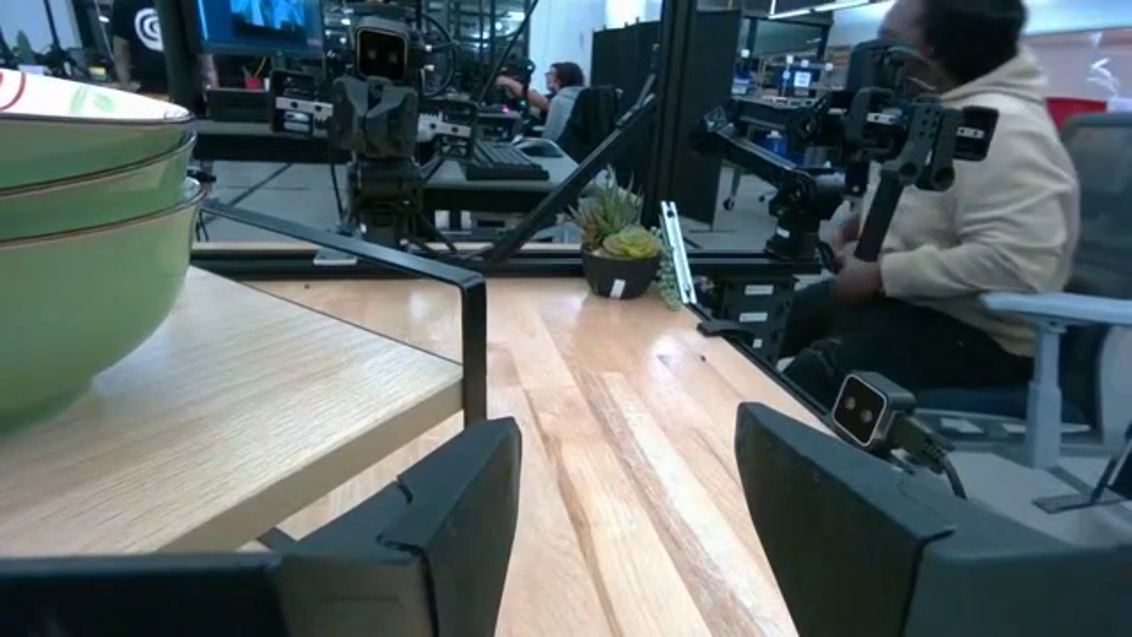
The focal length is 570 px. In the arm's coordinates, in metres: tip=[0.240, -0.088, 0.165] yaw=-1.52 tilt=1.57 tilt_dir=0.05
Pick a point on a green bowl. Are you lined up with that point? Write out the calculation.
Green bowl: pixel (71, 230)
Going straight down, the gripper lands: below the image
Gap right in the image ≈ -0.114 m
Gap up in the image ≈ 0.018 m
Image right, in the arm's axes = (cos(yaw), sin(yaw)) = (cos(-1.52), sin(-1.52)) = (0.051, -0.999)
Image up, in the arm's axes = (-sin(yaw), cos(yaw)) = (0.999, 0.051)
Move = gap right × image right + gap up × image up = -0.114 × (0.051, -0.999) + 0.018 × (0.999, 0.051) = (0.012, 0.115) m
Goal = tip + move = (0.240, -0.088) + (0.012, 0.115) = (0.252, 0.027) m
Distance to move = √(0.012² + 0.115²) = 0.116 m
Lined up (within 0.02 m)? 0.116 ≥ 0.02, so no
